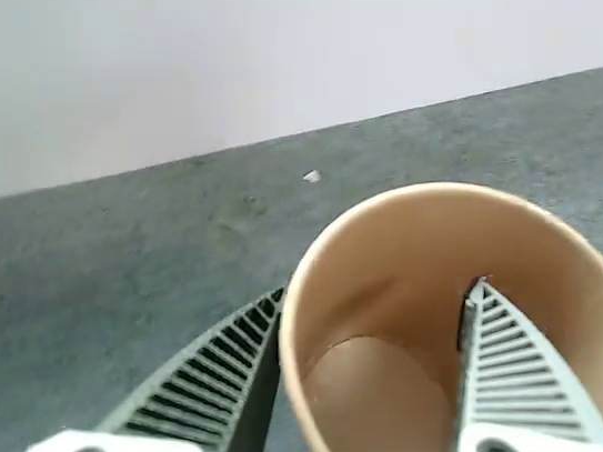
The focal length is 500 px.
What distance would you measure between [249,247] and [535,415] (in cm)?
30.2

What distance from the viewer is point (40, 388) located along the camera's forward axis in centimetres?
33.5

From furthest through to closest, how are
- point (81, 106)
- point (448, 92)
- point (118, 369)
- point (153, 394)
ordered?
point (448, 92) → point (81, 106) → point (118, 369) → point (153, 394)

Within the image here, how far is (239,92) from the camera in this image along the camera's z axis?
0.419 meters

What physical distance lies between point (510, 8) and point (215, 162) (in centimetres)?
26.9

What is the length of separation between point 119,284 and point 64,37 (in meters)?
0.175

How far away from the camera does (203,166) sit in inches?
16.19

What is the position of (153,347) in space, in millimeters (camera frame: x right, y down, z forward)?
(-100, 82, 342)

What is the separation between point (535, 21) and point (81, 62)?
1.192ft

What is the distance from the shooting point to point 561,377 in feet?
0.291

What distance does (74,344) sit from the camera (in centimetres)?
34.7

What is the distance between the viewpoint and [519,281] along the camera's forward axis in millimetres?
153

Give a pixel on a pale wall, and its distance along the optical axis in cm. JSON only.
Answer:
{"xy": [237, 46], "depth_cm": 38.2}

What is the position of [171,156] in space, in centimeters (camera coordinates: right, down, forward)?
(-11.8, -6.4, 45.8)

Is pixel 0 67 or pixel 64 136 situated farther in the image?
pixel 64 136

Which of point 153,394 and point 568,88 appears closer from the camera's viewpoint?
point 153,394

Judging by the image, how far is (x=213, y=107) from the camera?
1.394 feet

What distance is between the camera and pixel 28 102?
0.386 m
